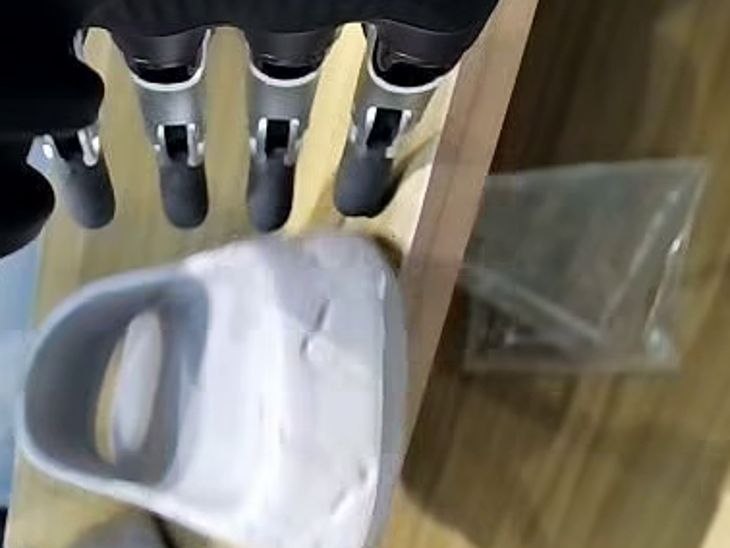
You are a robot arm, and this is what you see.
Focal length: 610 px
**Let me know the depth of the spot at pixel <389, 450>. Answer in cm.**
14.5cm.

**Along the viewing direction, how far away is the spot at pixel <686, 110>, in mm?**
318mm.

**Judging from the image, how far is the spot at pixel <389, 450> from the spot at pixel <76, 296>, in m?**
0.137m.

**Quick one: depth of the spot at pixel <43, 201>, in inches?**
2.5in.

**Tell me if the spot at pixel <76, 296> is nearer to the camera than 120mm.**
No.

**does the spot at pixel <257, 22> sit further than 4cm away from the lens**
Yes.

